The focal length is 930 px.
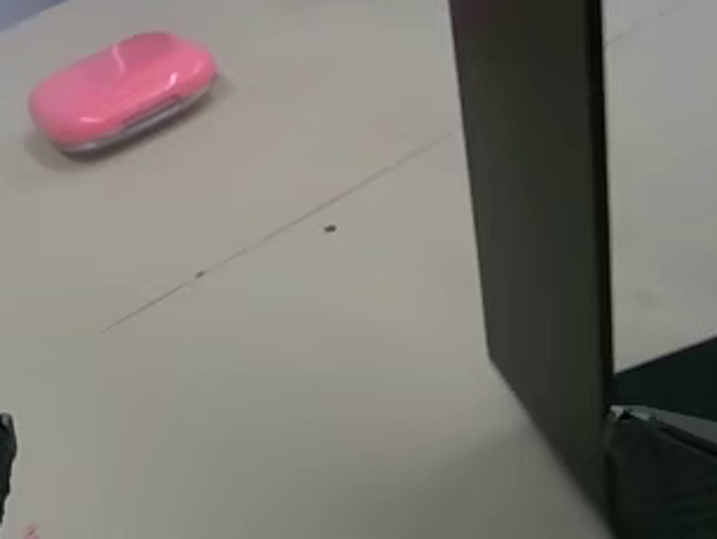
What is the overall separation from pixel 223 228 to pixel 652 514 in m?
0.232

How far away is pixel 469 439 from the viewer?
202mm

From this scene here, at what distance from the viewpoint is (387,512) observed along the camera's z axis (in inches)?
7.51

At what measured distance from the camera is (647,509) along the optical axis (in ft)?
0.326

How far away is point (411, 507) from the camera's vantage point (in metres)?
0.191

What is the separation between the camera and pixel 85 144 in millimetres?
379

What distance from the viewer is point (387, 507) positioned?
0.630 ft

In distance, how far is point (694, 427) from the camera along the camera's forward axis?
0.094m

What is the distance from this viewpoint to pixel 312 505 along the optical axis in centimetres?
19.8

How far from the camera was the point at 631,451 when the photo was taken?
0.103 metres

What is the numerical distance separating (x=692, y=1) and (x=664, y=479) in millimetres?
297

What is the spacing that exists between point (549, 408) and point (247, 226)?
153 millimetres

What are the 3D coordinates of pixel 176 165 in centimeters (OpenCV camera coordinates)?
(-7.3, -4.1, 36.8)

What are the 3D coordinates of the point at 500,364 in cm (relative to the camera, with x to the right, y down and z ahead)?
(3.1, 2.2, 21.1)

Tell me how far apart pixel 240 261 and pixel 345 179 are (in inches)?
1.95

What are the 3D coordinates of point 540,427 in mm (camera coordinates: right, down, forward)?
(37, 33, 196)
